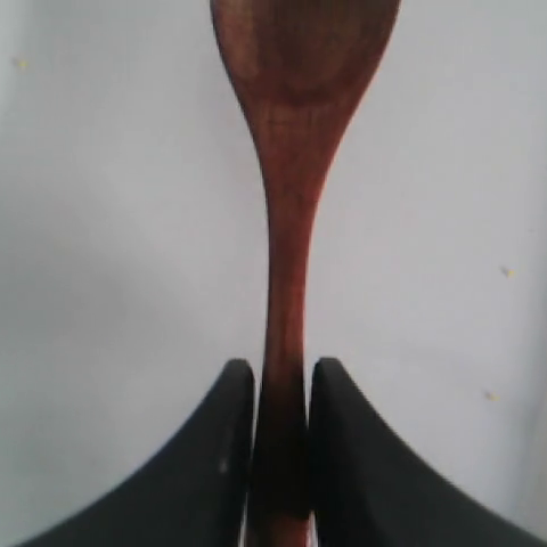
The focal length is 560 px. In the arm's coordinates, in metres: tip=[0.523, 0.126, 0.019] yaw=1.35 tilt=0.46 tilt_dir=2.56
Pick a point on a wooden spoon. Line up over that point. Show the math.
Wooden spoon: at (302, 57)
Going straight down, the gripper lands at: (286, 399)
Gap right in the image ≈ -0.003 m
Gap up in the image ≈ 0.065 m
Image right, in the arm's axes = (cos(yaw), sin(yaw)) = (cos(1.35), sin(1.35)) = (0.219, 0.976)
Image up, in the arm's axes = (-sin(yaw), cos(yaw)) = (-0.976, 0.219)
Move = gap right × image right + gap up × image up = -0.003 × (0.219, 0.976) + 0.065 × (-0.976, 0.219) = (-0.064, 0.011) m
New position = tip + move = (0.523, 0.126) + (-0.064, 0.011) = (0.459, 0.137) m
Distance to move = √((-0.064)² + 0.011²) = 0.065 m
Lined up to begin with (within 0.02 m)? 0.065 ≥ 0.02, so no
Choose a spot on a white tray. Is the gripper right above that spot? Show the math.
White tray: at (97, 259)
Going straight down, the gripper lands at: (286, 399)
Gap right in the image ≈ -0.043 m
Gap up in the image ≈ 0.030 m
Image right, in the arm's axes = (cos(yaw), sin(yaw)) = (cos(1.35), sin(1.35)) = (0.219, 0.976)
Image up, in the arm's axes = (-sin(yaw), cos(yaw)) = (-0.976, 0.219)
Move = gap right × image right + gap up × image up = -0.043 × (0.219, 0.976) + 0.030 × (-0.976, 0.219) = (-0.039, -0.035) m
New position = tip + move = (0.523, 0.126) + (-0.039, -0.035) = (0.484, 0.091) m
Distance to move = √((-0.039)² + (-0.035)²) = 0.052 m
Lined up (within 0.02 m)? 0.052 ≥ 0.02, so no
